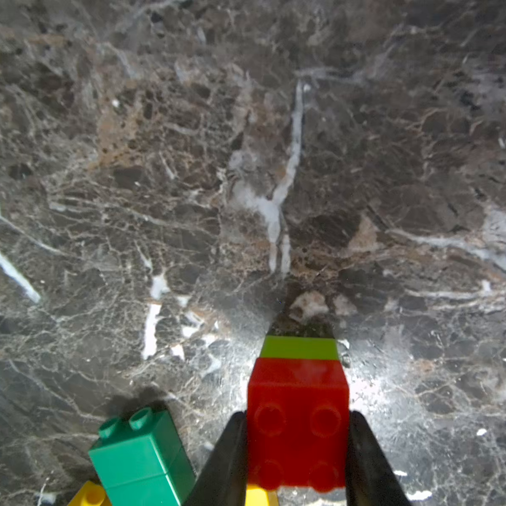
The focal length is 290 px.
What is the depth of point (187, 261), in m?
0.124
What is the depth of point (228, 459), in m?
0.072
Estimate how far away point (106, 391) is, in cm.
13.7
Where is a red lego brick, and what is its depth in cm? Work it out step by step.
Pixel: (297, 388)
Edges: (248, 423), (348, 426)
Size in the image = √((348 − 248)² + (426 − 423)²) = 100 px
True size ≈ 3.0 cm
Distance from the camera = focal length × true size / size in the image = 290 × 3.0 / 100 = 8.7 cm
